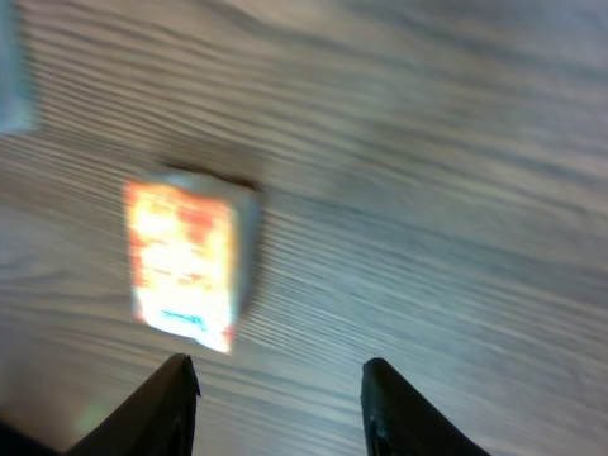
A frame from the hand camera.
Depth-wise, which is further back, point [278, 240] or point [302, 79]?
point [278, 240]
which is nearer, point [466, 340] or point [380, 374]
point [380, 374]
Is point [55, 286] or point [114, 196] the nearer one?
point [114, 196]
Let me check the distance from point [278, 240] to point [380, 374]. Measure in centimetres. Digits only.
10.8
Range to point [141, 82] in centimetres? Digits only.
17.5
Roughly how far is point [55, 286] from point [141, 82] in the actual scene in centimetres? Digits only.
15.4
